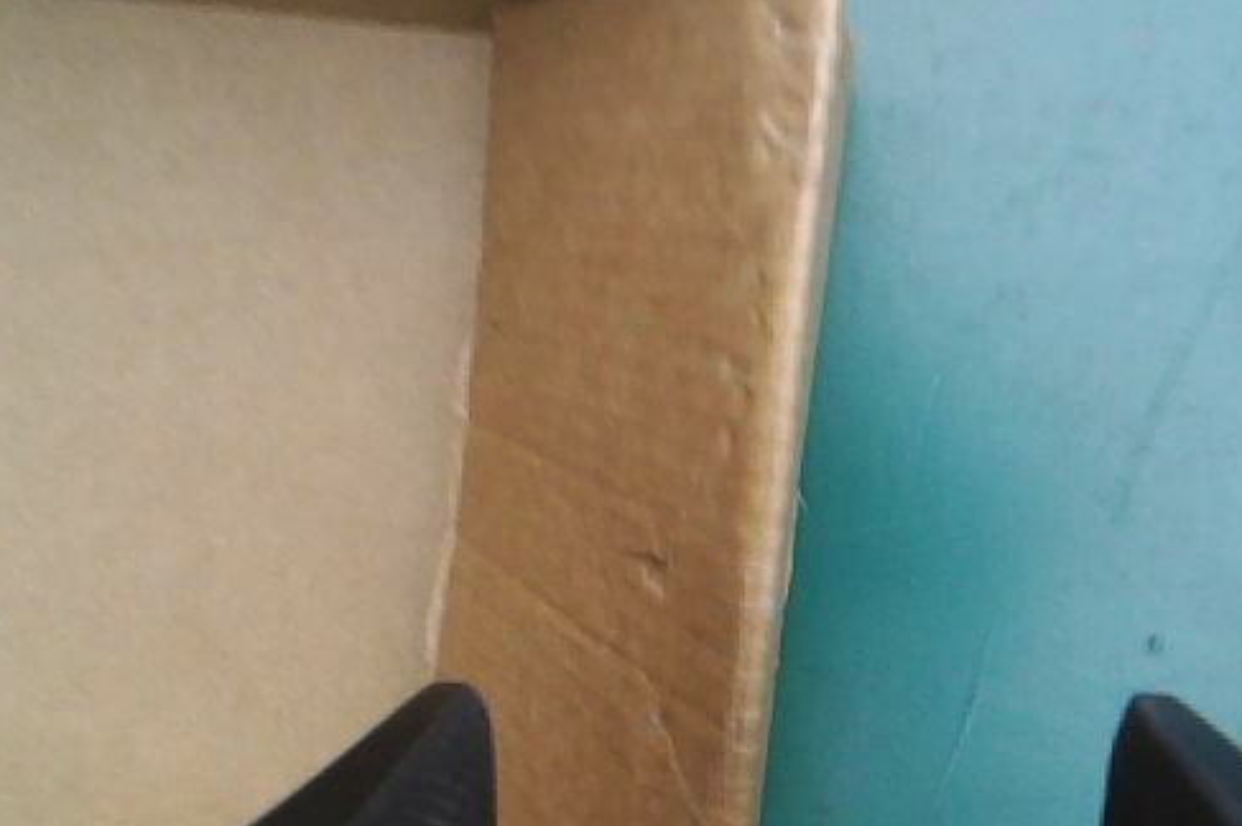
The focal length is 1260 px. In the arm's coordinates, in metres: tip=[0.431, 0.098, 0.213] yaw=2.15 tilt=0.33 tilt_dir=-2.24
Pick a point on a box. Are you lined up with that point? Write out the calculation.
Box: pixel (394, 317)
Where the gripper would land: (857, 579)
Offset right in the picture ≈ -0.092 m
Offset up in the picture ≈ 0.049 m
Picture right, in the arm's axes = (cos(yaw), sin(yaw)) = (cos(2.15), sin(2.15)) = (-0.547, 0.837)
Picture up, in the arm's axes = (-sin(yaw), cos(yaw)) = (-0.837, -0.547)
Move = offset right * picture right + offset up * picture up = -0.092 * (-0.547, 0.837) + 0.049 * (-0.837, -0.547) = (0.009, -0.104) m
Target = tip + move = (0.431, 0.098) + (0.009, -0.104) = (0.440, -0.006) m
Distance to move = sqrt(0.009^2 + (-0.104)^2) = 0.104 m
Lined up (within 0.02 m)? 0.104 >= 0.02, so no
